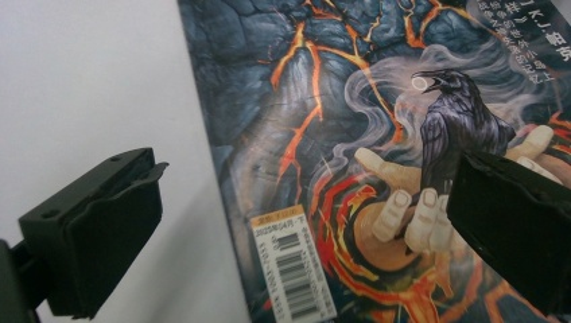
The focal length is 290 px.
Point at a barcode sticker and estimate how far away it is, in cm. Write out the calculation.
Location: (292, 267)
Endpoints: (264, 275), (320, 260)
Apparent span = √((320 - 264)² + (275 - 260)²) = 58 px
Real span ≈ 2.0 cm
Distance from the camera = focal length · real span / apparent span = 290 · 2.0 / 58 = 10.0 cm
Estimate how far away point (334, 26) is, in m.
0.140
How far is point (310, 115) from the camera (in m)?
0.123
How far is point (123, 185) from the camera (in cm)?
7.2
